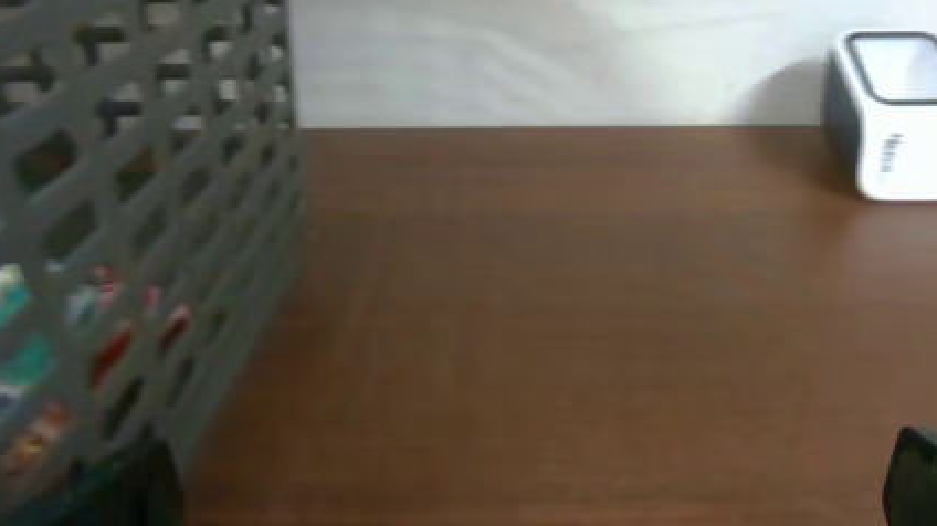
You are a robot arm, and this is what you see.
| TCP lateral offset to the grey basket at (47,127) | Left: 128 millimetres. |
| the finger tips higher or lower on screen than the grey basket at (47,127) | Lower. |
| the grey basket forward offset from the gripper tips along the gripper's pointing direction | 106 millimetres. |
